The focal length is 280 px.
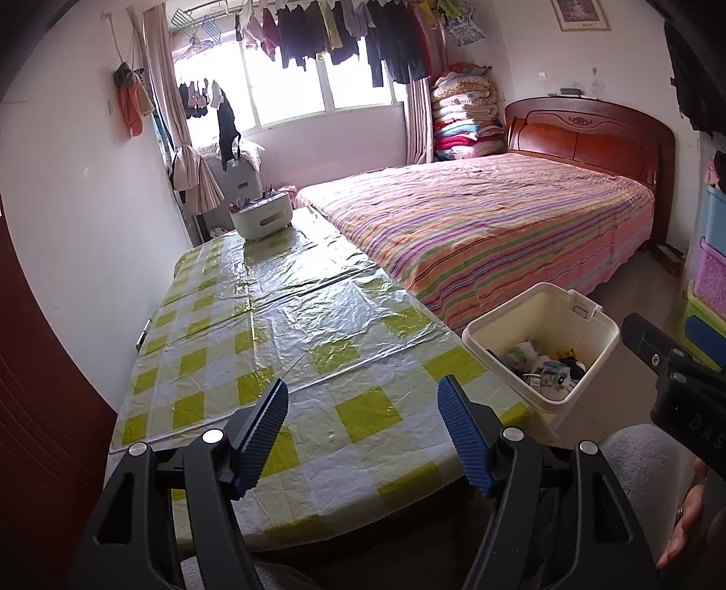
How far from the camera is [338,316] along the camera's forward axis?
0.437 m

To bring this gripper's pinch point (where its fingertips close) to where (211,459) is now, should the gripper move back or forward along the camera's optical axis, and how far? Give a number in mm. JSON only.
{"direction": "back", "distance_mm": 68}

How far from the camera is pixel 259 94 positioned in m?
2.019

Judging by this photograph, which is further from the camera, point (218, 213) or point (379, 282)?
point (218, 213)

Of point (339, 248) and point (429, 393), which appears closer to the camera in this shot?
point (429, 393)

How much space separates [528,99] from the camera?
1653 mm

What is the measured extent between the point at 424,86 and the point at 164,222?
277.0 centimetres

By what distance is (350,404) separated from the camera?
294mm

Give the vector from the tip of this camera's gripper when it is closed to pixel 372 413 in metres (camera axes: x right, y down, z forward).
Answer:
(0.010, 0.076, 0.148)

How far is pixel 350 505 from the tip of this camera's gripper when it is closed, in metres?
0.153

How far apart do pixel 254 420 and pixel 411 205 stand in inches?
34.24

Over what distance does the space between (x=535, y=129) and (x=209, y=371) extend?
278.8 cm

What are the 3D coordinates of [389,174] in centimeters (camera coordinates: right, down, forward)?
(15.7, -78.6, 149.3)

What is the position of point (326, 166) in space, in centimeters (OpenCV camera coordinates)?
(-39.3, -150.0, 266.8)

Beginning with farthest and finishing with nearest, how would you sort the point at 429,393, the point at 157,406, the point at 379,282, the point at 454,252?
1. the point at 454,252
2. the point at 379,282
3. the point at 157,406
4. the point at 429,393

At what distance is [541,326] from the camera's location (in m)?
0.419

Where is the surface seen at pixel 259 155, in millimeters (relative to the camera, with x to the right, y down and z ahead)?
(-956, -1405, 2164)

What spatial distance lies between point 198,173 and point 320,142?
1.501 meters

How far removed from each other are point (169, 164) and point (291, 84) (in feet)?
5.351

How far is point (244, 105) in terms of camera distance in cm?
202.2

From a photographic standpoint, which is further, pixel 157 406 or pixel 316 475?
pixel 157 406

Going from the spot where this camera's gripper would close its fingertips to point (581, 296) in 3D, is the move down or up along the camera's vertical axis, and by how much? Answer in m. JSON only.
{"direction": "up", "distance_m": 0.055}

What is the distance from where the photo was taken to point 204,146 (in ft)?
5.575

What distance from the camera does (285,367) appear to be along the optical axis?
14.15 inches

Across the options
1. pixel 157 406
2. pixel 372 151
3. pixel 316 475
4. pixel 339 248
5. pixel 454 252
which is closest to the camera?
pixel 316 475

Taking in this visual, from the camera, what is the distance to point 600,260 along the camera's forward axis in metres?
0.800

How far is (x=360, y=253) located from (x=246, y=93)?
2.664 meters
